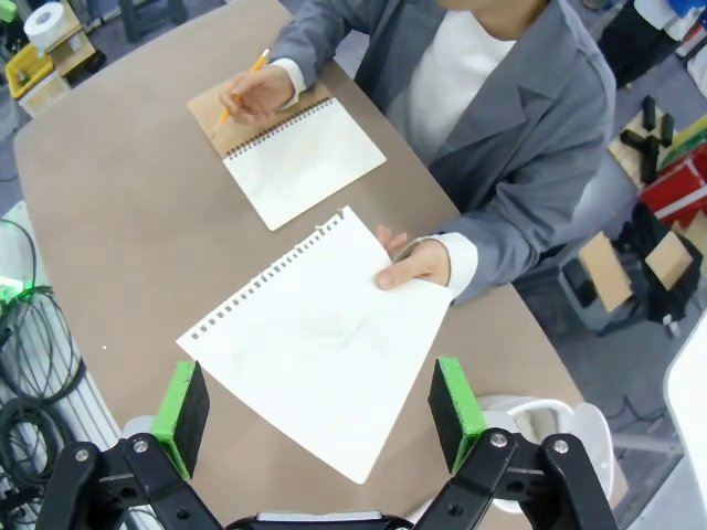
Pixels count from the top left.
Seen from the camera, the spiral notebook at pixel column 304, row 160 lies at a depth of 58.4 centimeters.
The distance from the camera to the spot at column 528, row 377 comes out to 54.6 centimeters.
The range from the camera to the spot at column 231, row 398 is 50.0 centimeters.
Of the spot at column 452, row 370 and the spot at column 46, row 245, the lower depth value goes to the spot at column 452, row 370.
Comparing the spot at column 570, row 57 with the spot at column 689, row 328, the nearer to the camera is the spot at column 570, row 57.
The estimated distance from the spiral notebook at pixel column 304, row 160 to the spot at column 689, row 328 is 215.8 centimeters.
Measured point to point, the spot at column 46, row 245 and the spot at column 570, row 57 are 79.0 centimeters apart.
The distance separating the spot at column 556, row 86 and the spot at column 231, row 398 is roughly 56.8 centimeters.
